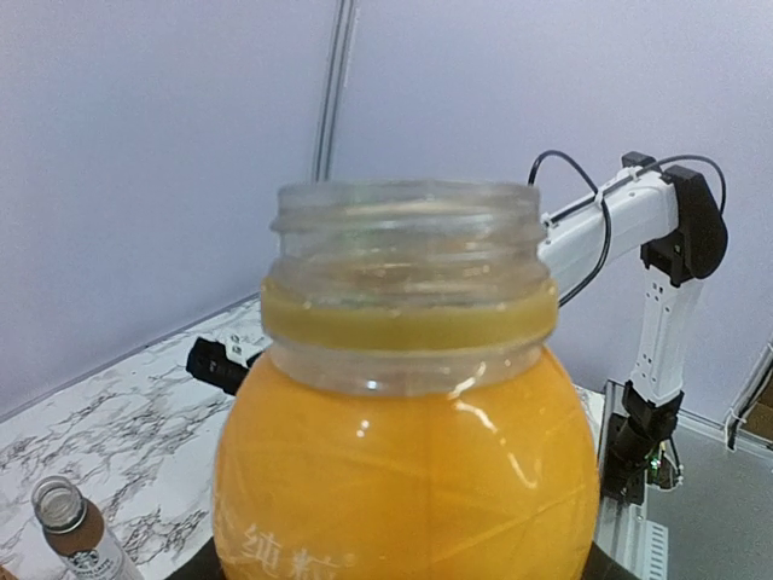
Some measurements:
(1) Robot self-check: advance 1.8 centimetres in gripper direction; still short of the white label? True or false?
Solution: True.
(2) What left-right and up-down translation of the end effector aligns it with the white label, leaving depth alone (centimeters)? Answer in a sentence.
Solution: Lining up the fingers on the white label means moving them 21.7 centimetres to the left and 17.9 centimetres down.
